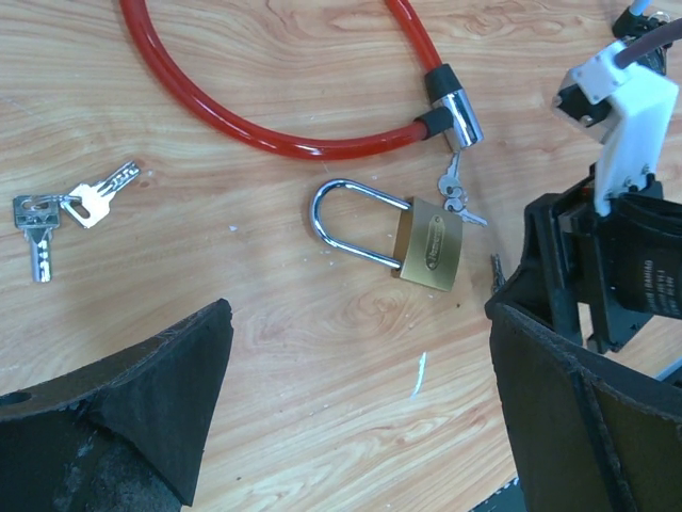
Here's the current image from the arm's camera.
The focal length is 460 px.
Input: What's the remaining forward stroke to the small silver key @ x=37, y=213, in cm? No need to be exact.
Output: 7
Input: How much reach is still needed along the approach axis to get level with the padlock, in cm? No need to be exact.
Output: 11
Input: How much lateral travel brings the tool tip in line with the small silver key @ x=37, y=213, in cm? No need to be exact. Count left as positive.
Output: 15
